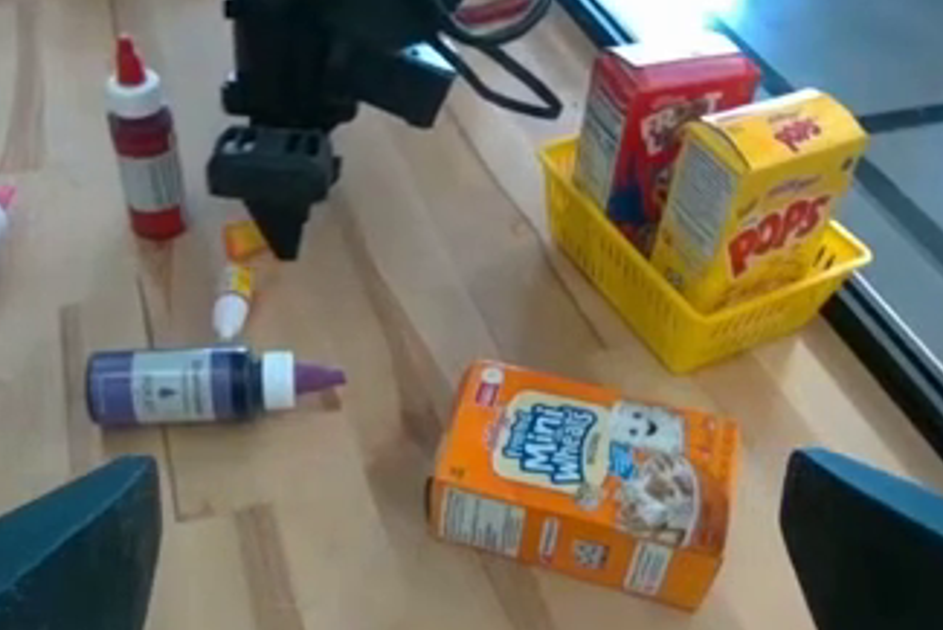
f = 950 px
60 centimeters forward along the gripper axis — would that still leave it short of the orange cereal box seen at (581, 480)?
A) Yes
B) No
B
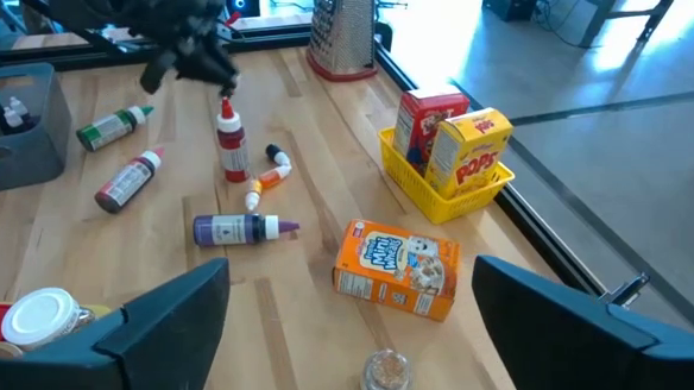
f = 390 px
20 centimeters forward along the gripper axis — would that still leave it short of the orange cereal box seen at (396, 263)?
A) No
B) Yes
B
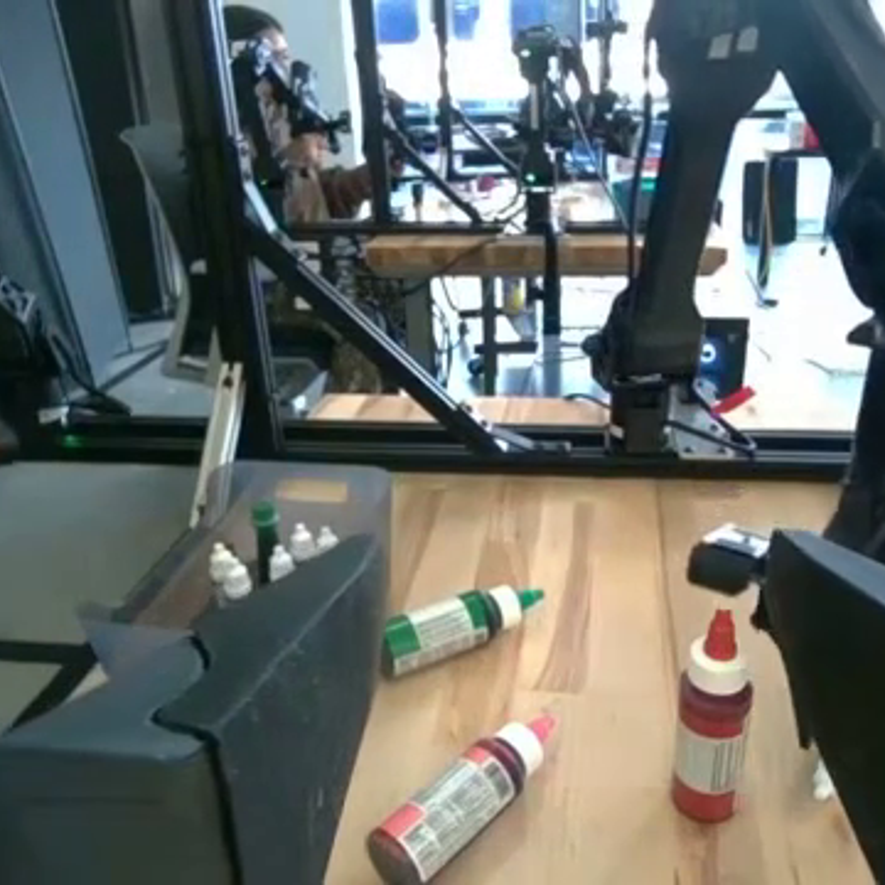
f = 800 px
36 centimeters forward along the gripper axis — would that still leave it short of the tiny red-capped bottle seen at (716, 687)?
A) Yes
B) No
B
